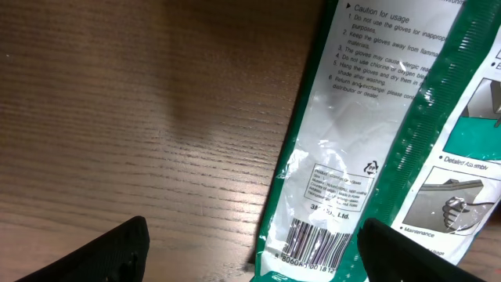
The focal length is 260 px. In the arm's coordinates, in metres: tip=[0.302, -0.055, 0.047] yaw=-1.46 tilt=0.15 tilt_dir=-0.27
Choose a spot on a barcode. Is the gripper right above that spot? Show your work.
Barcode: at (315, 247)
Going straight down, the gripper lands at: (245, 171)
Offset right in the picture: about 0.041 m
Offset up in the picture: about -0.045 m
Picture right, in the arm's axes = (cos(yaw), sin(yaw)) = (cos(-1.46), sin(-1.46)) = (0.111, -0.994)
Picture up, in the arm's axes = (-sin(yaw), cos(yaw)) = (0.994, 0.111)
Move = offset right * picture right + offset up * picture up = 0.041 * (0.111, -0.994) + (-0.045) * (0.994, 0.111) = (-0.040, -0.046) m
New position = tip + move = (0.302, -0.055) + (-0.040, -0.046) = (0.262, -0.101) m
Distance to move = sqrt((-0.040)^2 + (-0.046)^2) = 0.061 m
Lined up (within 0.02 m)? 0.061 >= 0.02, so no
